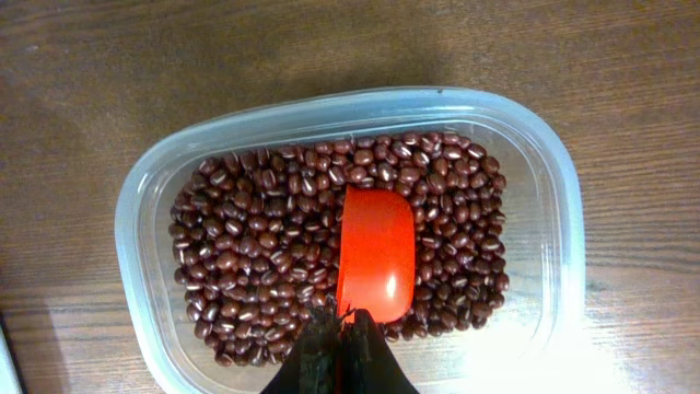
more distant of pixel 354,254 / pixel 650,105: pixel 650,105
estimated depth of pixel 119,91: 19.4 cm
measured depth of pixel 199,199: 13.3 cm
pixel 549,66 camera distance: 17.7 cm
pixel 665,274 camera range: 18.9 cm
